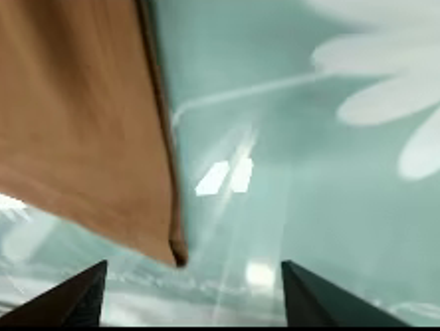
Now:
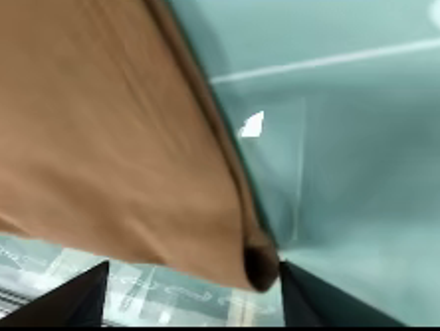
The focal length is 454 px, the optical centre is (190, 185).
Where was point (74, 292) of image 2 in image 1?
on the gripper
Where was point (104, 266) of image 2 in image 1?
on the gripper
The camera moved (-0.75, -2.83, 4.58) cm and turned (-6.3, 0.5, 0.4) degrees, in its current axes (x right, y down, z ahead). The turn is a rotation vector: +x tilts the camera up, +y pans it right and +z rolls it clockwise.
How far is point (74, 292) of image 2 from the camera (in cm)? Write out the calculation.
In image 1: it moves with the camera, so can't triangulate
Depth by eye: about 15.8 cm
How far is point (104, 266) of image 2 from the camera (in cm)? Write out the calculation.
In image 1: it moves with the camera, so can't triangulate
Depth by eye: about 18.9 cm
